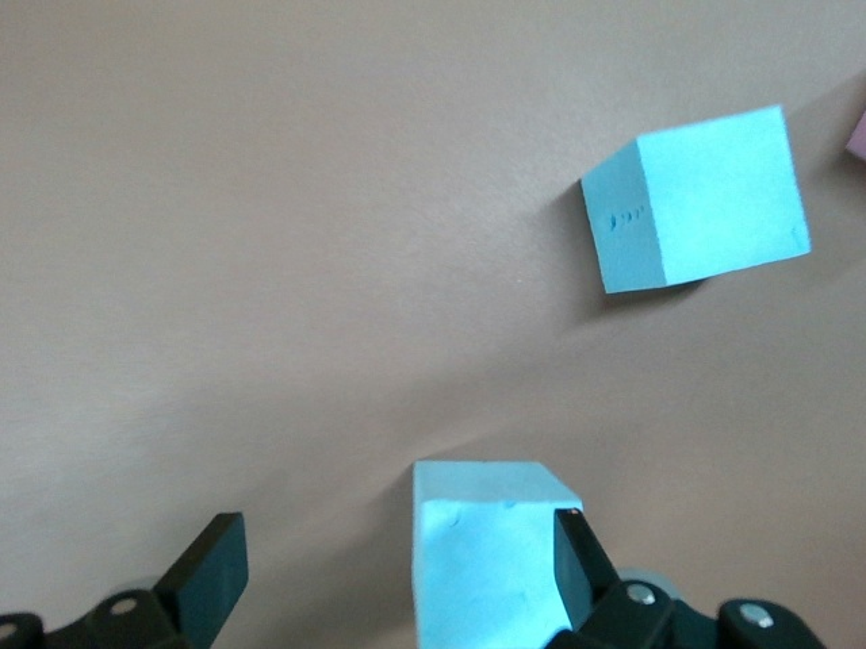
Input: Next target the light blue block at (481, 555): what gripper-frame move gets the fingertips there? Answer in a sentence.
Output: The fingertips need to go 2.8 cm to the right, 3.0 cm down and 3.0 cm forward.
